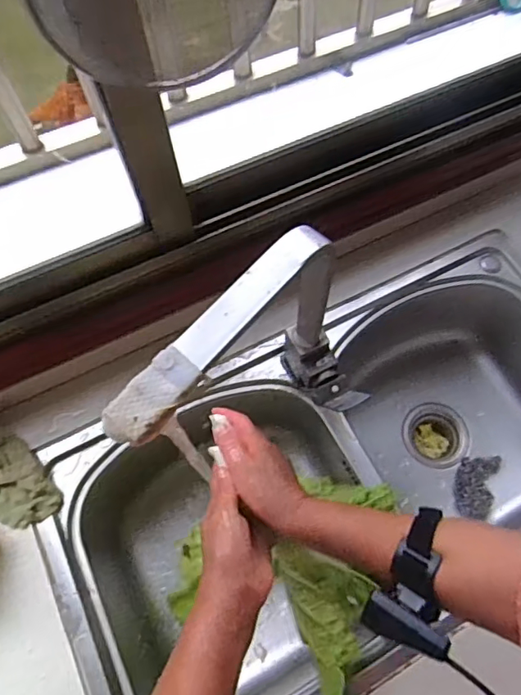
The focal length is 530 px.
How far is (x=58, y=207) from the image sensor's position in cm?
76.2

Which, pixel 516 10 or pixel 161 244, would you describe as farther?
pixel 516 10

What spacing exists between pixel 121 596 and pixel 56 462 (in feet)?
0.70

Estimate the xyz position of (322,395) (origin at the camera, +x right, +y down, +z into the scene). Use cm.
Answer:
(7.7, 5.8, 64.0)

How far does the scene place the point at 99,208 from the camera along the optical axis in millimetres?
768

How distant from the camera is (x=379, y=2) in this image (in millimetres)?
769

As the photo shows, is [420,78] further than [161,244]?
Yes

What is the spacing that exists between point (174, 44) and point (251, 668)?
2.766 feet

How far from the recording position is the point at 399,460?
85.9 centimetres

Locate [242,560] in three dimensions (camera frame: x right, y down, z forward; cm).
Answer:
(-1.4, 18.6, 47.1)

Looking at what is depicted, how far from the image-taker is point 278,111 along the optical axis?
31.58 inches

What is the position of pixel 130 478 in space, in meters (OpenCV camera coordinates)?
(-0.194, 0.197, 0.823)

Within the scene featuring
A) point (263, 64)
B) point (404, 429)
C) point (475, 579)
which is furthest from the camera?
point (404, 429)

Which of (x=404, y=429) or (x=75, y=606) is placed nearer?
(x=75, y=606)

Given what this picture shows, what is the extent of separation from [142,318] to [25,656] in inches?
15.69

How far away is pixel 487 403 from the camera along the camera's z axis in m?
0.88

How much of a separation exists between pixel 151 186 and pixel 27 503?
40.1cm

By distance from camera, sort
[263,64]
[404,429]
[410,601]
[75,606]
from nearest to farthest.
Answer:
[410,601] → [75,606] → [263,64] → [404,429]

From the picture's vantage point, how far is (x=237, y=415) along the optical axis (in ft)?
1.93

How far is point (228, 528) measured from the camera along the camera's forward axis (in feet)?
1.57

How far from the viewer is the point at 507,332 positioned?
85.7 cm

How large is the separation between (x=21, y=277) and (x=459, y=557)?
49.9cm

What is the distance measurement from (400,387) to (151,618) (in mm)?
509
